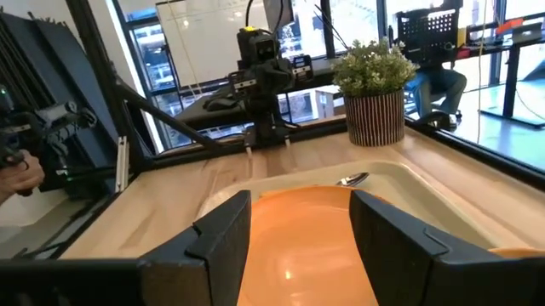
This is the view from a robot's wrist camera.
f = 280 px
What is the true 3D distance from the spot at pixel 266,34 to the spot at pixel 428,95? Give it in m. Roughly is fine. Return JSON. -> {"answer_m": 2.61}
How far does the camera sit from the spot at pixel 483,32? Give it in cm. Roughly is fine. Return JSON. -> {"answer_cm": 266}
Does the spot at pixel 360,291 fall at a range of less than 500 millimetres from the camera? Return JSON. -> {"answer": true}
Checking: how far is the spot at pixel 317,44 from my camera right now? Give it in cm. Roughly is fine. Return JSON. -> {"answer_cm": 335}
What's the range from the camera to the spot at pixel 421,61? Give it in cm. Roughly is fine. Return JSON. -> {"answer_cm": 233}
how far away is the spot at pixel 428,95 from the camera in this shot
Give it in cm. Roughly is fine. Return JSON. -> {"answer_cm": 269}
